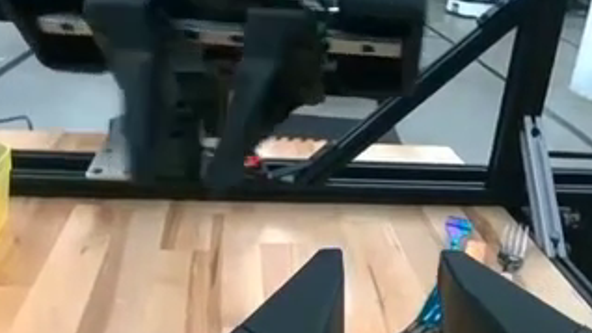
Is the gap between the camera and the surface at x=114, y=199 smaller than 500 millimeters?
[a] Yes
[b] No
[b] No
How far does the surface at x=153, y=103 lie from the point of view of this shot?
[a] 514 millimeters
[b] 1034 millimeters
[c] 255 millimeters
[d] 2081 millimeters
[c] 255 millimeters
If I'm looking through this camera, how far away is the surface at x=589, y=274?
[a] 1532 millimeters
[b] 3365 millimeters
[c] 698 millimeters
[c] 698 millimeters
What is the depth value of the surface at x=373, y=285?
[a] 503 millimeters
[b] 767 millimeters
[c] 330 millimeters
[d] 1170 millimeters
[a] 503 millimeters
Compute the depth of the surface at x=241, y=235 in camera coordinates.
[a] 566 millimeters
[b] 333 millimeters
[a] 566 millimeters
